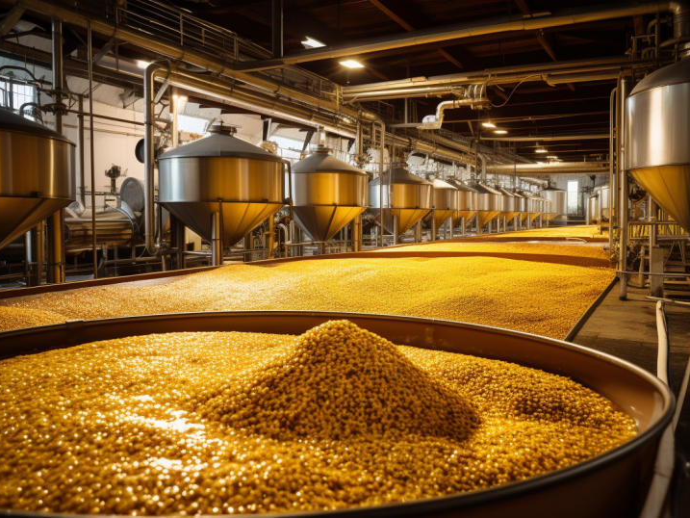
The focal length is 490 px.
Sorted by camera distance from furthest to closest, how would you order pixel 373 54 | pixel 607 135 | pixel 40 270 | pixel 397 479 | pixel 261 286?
pixel 607 135 → pixel 373 54 → pixel 40 270 → pixel 261 286 → pixel 397 479

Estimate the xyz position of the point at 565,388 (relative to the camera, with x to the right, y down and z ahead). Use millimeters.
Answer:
(530, 311, 1149)

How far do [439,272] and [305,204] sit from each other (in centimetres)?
351

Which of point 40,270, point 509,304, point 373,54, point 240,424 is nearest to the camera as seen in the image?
point 240,424

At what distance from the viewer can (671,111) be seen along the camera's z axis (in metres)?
2.99

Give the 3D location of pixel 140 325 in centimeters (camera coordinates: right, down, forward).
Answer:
(-70, 23, 173)

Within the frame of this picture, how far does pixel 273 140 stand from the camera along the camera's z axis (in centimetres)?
1397

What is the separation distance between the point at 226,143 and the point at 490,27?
287cm

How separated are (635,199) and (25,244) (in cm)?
582

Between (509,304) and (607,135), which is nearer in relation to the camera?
(509,304)

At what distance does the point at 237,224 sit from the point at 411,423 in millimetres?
4589

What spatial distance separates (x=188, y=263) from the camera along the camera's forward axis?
6.96m

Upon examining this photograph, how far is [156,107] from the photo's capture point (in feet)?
32.0

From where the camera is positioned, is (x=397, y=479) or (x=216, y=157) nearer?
(x=397, y=479)

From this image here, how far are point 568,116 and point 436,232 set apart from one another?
3754 millimetres

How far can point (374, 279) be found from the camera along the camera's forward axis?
349cm

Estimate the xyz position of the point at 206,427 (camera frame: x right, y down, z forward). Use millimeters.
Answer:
(-272, 333, 986)

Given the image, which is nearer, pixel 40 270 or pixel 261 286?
pixel 261 286

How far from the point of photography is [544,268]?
4.21 meters

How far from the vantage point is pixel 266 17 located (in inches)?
232

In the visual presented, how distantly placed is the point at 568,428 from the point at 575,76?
6102mm

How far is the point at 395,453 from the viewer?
33.8 inches

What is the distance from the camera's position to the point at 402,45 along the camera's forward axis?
16.2ft
